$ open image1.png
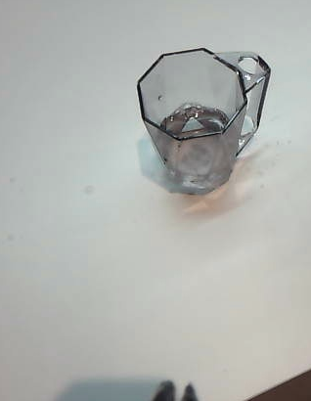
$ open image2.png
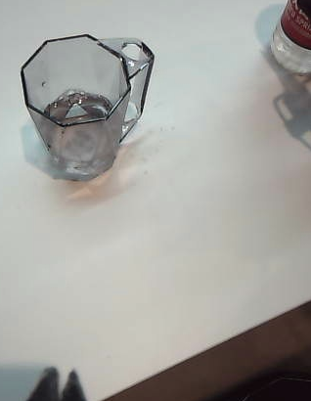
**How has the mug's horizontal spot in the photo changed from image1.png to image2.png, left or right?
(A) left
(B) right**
A

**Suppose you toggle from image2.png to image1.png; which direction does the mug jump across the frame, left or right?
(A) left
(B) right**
B

